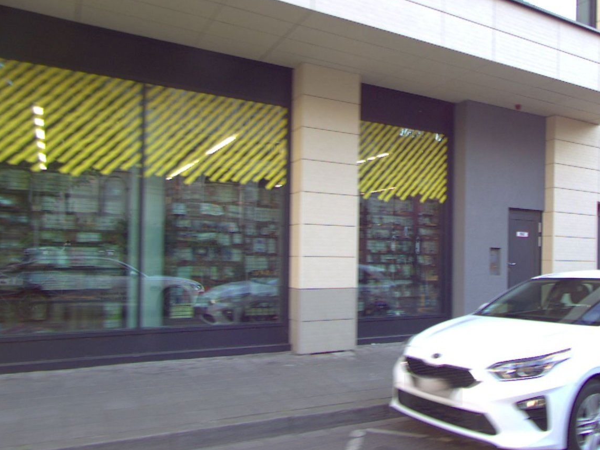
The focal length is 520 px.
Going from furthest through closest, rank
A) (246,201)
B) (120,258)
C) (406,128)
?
1. (246,201)
2. (120,258)
3. (406,128)

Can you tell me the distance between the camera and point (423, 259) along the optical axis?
77.4 feet

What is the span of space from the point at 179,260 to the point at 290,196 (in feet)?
40.6

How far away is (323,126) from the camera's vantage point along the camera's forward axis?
7330 millimetres

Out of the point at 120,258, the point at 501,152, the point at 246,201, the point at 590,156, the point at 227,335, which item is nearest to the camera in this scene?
the point at 227,335

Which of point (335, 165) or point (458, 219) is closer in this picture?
point (335, 165)

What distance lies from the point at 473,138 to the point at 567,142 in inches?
84.9

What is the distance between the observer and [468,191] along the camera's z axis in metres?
8.46

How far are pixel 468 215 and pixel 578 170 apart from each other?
2.72m

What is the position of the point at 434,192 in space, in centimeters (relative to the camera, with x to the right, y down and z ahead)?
(228, -53, 858)

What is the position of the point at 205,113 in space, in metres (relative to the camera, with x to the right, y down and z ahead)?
(-1.22, -1.40, 7.03)

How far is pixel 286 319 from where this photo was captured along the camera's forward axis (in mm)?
7353

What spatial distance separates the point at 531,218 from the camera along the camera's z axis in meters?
9.24

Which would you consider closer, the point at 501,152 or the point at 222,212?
the point at 501,152

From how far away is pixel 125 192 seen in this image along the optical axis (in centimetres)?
3858

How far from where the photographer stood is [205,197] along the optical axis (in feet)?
130

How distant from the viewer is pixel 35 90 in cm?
624

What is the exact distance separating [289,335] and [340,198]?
6.47ft

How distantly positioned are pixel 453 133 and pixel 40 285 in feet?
30.7

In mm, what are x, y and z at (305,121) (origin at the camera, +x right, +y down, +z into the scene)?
(98, -1359, 7220)

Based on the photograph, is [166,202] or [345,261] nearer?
[345,261]

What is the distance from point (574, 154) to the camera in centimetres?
932

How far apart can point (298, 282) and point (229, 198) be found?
33.0 meters
